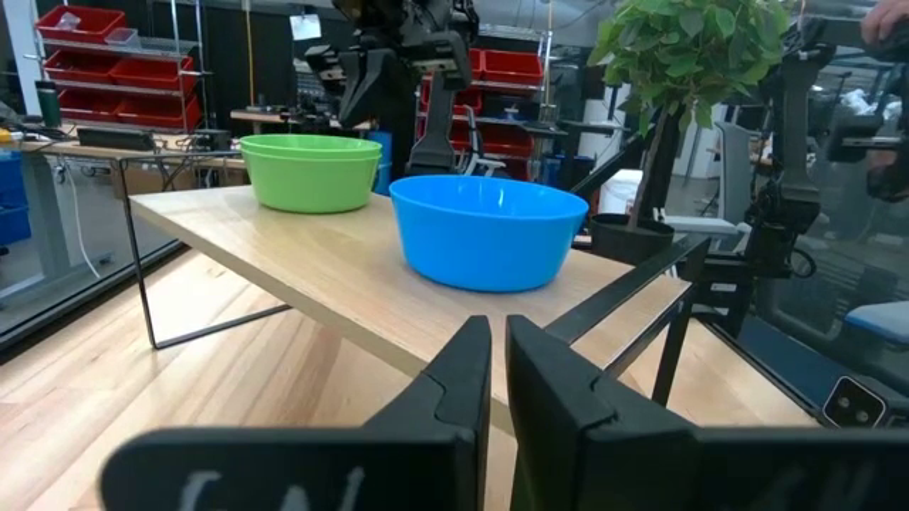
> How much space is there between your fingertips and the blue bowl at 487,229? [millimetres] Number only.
124
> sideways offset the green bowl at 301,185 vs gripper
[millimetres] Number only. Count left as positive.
135
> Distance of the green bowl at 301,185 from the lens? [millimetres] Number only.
364
